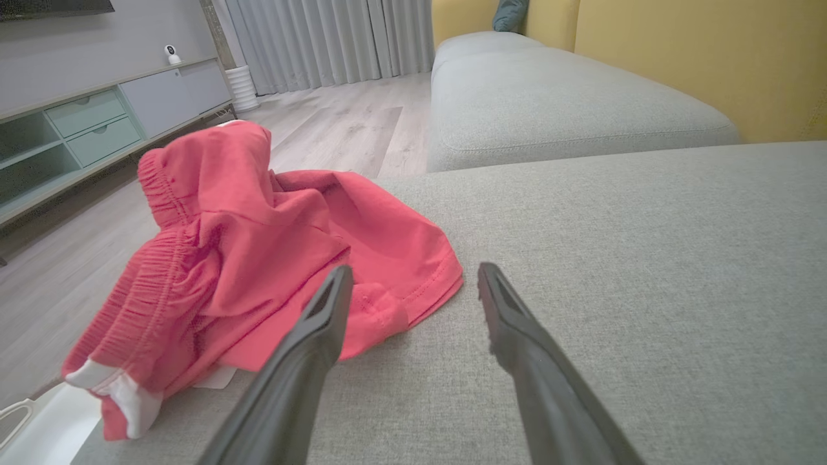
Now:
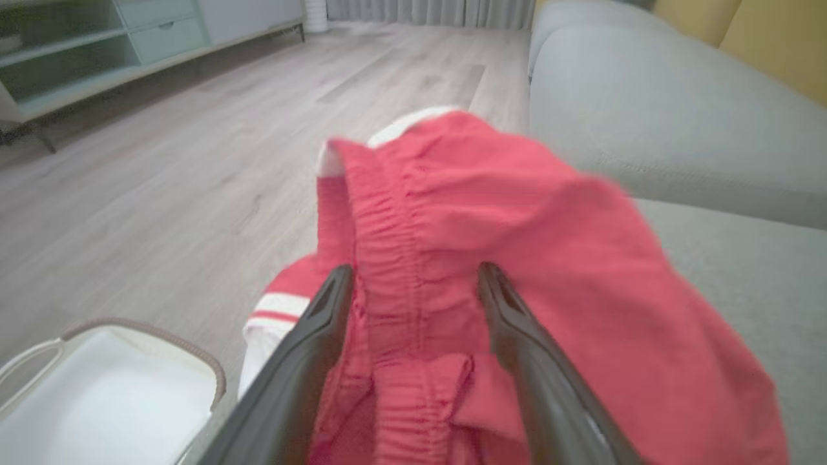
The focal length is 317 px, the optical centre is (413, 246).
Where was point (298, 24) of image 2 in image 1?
[229, 106]
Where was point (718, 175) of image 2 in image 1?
[532, 142]
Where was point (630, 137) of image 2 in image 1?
[467, 131]
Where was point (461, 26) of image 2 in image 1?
[379, 78]
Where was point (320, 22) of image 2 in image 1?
[250, 100]
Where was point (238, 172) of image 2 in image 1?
hidden
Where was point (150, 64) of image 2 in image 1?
[90, 167]
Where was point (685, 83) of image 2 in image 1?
[519, 84]
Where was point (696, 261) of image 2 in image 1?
[463, 192]
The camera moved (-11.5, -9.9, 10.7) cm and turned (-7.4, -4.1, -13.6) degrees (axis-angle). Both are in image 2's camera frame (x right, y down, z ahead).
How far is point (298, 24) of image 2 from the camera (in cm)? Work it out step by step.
In image 1: (229, 106)
Lens distortion: small
Corrected for the turn = (229, 106) rotated by (7.4, 4.1, 13.6) degrees = (289, 21)
Parallax in x = 289 − 298 = -9 px, too small to triangulate
Estimated depth ≈ 252.7 cm
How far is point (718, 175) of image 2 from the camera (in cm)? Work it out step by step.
In image 1: (532, 142)
Lens distortion: too large to triangulate
Estimated depth ≈ 40.9 cm
